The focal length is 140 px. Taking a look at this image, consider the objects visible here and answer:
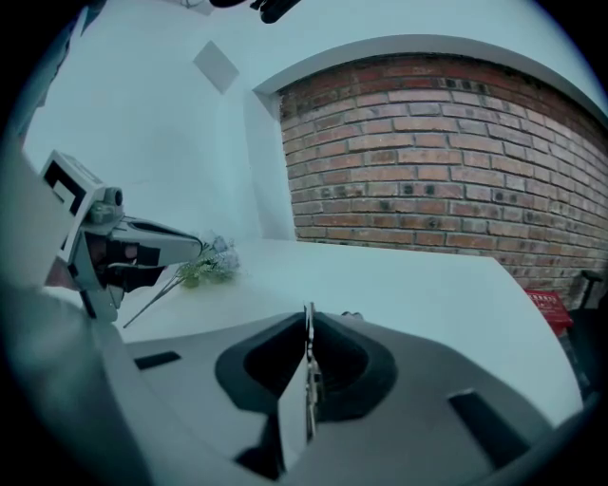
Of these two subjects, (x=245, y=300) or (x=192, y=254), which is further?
(x=245, y=300)

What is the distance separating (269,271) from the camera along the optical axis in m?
0.32

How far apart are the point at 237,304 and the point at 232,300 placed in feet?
0.06

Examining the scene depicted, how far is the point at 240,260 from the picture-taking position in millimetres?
395

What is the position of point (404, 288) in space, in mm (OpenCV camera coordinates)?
(162, 78, 208)

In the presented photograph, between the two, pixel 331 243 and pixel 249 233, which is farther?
pixel 331 243

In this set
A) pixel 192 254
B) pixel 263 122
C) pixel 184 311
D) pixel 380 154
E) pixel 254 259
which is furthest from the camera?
pixel 263 122

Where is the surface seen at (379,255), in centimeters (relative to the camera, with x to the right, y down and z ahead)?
(17.4, 3.4, 32.6)

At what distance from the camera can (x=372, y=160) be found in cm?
46.4

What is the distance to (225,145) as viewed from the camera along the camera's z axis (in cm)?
50.9

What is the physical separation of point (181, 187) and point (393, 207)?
0.79 metres

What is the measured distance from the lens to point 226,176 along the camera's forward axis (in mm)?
552

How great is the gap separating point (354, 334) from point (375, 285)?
18.9 cm

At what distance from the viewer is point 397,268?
0.27 m

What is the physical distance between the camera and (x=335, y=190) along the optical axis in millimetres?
571

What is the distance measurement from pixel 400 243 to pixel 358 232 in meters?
0.18

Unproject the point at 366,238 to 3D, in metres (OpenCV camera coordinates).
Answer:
(0.246, -0.013, 0.577)

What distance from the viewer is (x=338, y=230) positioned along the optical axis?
626mm

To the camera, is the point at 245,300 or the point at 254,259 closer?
the point at 245,300

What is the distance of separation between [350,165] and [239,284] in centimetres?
54.5

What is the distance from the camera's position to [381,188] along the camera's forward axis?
484mm

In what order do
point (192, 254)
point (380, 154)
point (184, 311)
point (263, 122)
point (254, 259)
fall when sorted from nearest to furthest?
point (192, 254) → point (184, 311) → point (254, 259) → point (380, 154) → point (263, 122)

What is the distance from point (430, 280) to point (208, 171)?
2.526 feet
